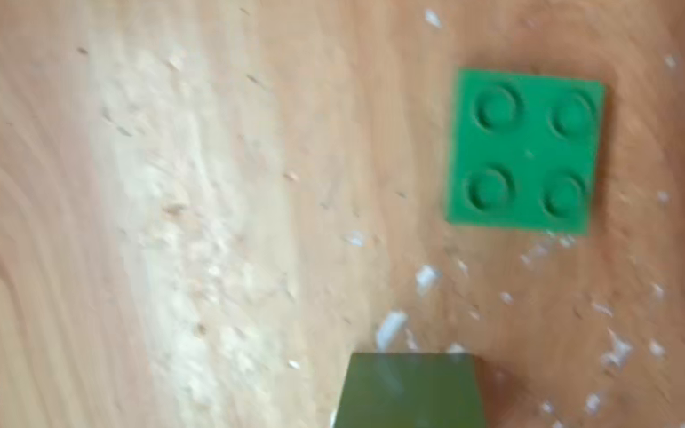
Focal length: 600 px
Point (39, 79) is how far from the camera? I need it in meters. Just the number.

0.154

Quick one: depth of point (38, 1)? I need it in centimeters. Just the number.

15.1

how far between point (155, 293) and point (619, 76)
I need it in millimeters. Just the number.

125

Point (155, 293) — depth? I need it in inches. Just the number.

6.2

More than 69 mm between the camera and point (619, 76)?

Yes.

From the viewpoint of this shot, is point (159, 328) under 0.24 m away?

Yes.

